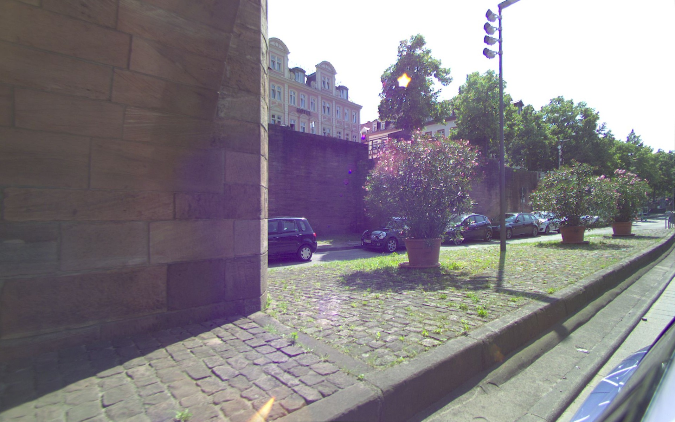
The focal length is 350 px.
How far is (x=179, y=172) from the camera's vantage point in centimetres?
318

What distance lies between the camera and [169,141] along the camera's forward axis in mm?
3029

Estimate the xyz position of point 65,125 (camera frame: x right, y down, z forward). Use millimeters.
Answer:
(-1951, -573, 2546)

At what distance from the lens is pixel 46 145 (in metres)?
2.53

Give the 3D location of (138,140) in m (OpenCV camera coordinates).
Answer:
(-1.60, -0.53, 2.87)

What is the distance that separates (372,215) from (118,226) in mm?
5014

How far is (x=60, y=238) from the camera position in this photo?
264 cm

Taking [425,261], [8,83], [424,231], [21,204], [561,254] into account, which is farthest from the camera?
[561,254]

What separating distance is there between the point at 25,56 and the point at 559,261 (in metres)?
8.69

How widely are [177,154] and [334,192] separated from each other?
56.7 ft

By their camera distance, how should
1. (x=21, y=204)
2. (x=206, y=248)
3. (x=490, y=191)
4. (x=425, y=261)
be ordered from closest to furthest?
1. (x=21, y=204)
2. (x=206, y=248)
3. (x=425, y=261)
4. (x=490, y=191)

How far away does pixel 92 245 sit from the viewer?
276cm

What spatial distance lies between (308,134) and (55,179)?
17014 millimetres

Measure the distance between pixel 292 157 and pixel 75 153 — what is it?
1597 centimetres

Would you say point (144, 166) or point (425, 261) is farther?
point (425, 261)

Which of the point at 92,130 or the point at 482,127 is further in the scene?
the point at 482,127

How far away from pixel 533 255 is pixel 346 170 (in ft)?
44.3

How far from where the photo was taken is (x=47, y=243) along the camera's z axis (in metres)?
2.61

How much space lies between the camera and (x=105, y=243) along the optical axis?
9.27 feet

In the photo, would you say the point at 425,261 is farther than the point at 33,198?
Yes

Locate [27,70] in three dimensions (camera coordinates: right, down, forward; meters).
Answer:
(-2.01, -0.86, 2.29)

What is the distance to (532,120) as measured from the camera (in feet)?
129

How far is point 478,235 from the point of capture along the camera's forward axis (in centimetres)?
1792
